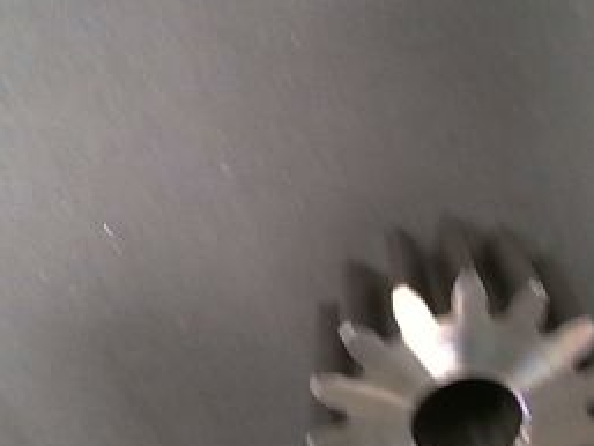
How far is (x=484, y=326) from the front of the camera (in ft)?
0.38

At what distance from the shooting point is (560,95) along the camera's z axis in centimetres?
12.5

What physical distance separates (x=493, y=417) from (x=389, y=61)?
5.1 cm

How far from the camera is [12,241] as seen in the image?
0.14m

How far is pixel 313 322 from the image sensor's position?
0.14 m

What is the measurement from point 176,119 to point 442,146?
0.04 meters

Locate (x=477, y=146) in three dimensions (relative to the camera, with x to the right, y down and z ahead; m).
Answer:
(0.026, -0.011, 0.128)

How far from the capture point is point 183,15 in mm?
124

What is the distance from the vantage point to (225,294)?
0.14 meters

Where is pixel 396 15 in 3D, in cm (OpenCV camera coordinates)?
(1.4, -2.8, 12.2)

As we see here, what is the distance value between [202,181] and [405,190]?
2.9 centimetres

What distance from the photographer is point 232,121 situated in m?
0.13

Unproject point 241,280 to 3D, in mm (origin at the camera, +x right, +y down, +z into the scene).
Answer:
(-8, 9, 136)

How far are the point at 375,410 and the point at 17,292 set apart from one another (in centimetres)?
5.7

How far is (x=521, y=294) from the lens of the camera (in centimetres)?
12.0

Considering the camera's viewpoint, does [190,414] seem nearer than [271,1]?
No

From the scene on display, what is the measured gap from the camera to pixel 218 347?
13.9 cm

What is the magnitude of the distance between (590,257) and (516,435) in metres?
0.03

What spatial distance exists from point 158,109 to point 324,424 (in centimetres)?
5.1
